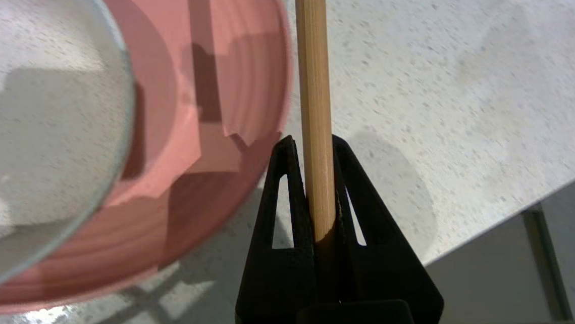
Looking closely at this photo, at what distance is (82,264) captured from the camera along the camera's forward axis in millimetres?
130

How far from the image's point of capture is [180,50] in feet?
0.568

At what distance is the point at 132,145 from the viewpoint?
0.529 feet

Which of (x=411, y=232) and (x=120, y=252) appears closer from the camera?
(x=120, y=252)

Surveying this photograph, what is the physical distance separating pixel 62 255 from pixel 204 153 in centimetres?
7.5

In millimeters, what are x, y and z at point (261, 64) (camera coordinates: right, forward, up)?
(-14, 172, 51)

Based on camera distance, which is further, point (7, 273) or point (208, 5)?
point (208, 5)

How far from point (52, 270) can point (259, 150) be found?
99 millimetres

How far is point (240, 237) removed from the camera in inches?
6.93

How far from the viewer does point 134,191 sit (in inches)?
6.31

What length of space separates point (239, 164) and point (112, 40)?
8.7 centimetres

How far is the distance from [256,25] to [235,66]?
0.024 meters

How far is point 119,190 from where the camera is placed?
158 millimetres

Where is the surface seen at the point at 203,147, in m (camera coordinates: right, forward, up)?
(-0.044, 0.171, 0.007)

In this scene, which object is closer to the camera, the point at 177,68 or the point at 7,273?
the point at 7,273

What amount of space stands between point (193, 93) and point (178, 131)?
0.071 feet

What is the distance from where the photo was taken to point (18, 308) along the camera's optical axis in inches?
4.41

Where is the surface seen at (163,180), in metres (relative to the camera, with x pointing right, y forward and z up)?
(-0.063, 0.165, -0.009)

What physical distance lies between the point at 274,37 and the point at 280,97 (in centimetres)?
3.1

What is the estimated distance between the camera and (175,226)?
5.87 inches

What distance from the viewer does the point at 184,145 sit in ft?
0.558
